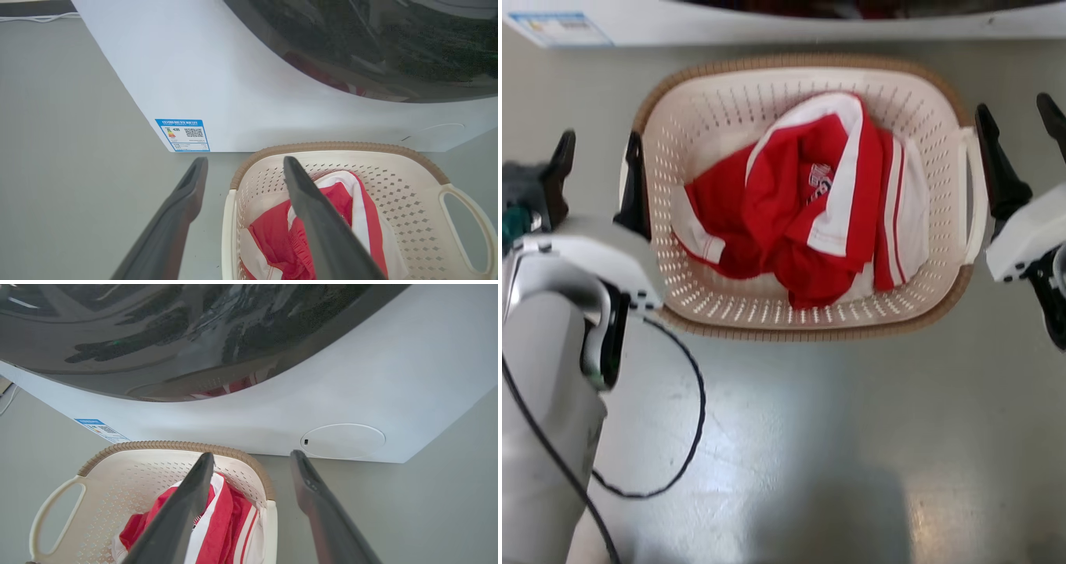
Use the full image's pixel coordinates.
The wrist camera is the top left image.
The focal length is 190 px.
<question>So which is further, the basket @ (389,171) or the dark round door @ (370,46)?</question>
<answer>the basket</answer>
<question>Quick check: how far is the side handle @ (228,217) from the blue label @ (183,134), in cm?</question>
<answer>16.6 cm</answer>
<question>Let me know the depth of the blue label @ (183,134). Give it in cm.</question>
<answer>30.9 cm</answer>
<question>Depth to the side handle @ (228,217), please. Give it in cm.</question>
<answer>19.5 cm</answer>
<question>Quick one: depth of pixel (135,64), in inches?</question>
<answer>7.4 in</answer>
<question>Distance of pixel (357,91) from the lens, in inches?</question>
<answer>7.2 in</answer>
